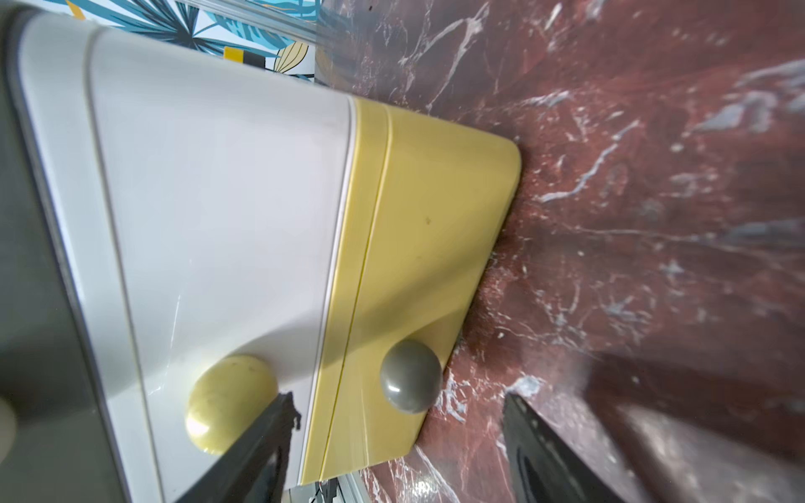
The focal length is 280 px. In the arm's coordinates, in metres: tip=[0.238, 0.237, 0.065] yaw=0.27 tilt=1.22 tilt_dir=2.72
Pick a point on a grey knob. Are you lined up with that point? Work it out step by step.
Grey knob: pixel (411, 376)
Spot straight below the gripper: (519, 388)
Offset right in the picture: about -0.020 m
Offset up in the picture: about 0.004 m
Picture right, in the arm's axes = (cos(yaw), sin(yaw)) = (cos(0.27), sin(0.27)) = (0.964, 0.267)
Picture up, in the arm's axes = (-sin(yaw), cos(yaw)) = (-0.267, 0.964)
Move = offset right * picture right + offset up * picture up = -0.020 * (0.964, 0.267) + 0.004 * (-0.267, 0.964) = (-0.020, -0.001) m
Goal = tip + move = (0.238, 0.237) + (-0.020, -0.001) = (0.218, 0.236) m
Distance to move = sqrt((-0.020)^2 + (-0.001)^2) = 0.02002 m
Lined up (within 0.02 m)? 0.02002 >= 0.02, so no
